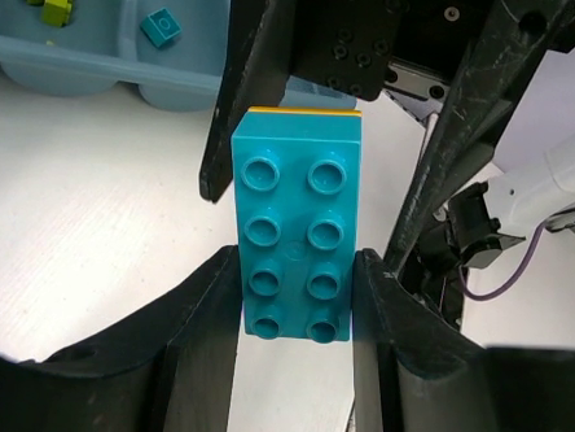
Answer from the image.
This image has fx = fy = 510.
<question>Quick question, how long is the cyan lego at (297, 158)? Answer in centimeters. Leave out the unit.</question>
<answer>6.2</answer>
<question>Quick one: is the cyan lego at (297, 158) under 6 centimetres wide?</question>
<answer>Yes.</answer>
<question>What's the distance from my viewpoint to the cyan lego at (297, 158)? Answer in centimeters. Leave out the unit.</question>
<answer>11.9</answer>
